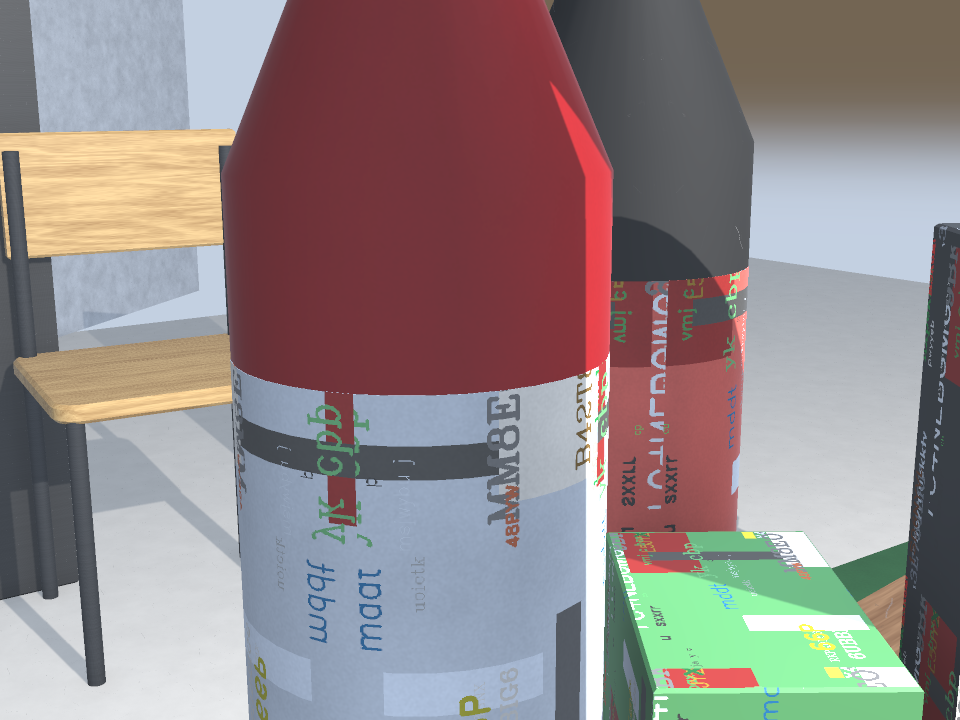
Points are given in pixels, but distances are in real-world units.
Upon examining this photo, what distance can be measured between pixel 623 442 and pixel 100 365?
1824 mm

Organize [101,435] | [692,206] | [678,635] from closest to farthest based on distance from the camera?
1. [678,635]
2. [692,206]
3. [101,435]

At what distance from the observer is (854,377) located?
384.3 centimetres

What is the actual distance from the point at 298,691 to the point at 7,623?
206.5cm

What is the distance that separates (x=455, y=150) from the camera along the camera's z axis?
0.195 m

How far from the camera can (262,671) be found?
9.06 inches

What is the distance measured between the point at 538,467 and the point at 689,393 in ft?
0.416

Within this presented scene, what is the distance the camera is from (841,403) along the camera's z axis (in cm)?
352.4

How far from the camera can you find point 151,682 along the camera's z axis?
1871 millimetres

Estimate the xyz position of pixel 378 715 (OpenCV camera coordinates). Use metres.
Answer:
(-0.019, 0.065, 0.216)

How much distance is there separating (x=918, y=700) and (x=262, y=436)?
0.144m

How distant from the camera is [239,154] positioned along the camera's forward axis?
0.212 m

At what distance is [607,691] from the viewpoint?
0.326 meters

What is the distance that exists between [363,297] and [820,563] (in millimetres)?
165

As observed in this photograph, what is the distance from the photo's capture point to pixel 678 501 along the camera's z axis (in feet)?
1.099

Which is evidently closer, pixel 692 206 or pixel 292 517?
pixel 292 517

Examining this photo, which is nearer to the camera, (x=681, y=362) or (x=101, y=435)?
(x=681, y=362)

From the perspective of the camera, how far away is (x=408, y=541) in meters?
0.207

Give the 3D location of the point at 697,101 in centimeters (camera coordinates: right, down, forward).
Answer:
(5.9, -7.0, 31.7)

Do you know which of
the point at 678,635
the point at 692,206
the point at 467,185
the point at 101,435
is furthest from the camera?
the point at 101,435

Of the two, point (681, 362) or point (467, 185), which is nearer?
point (467, 185)

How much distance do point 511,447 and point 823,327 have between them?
15.270ft

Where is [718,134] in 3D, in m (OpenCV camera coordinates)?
(0.065, -0.061, 0.318)
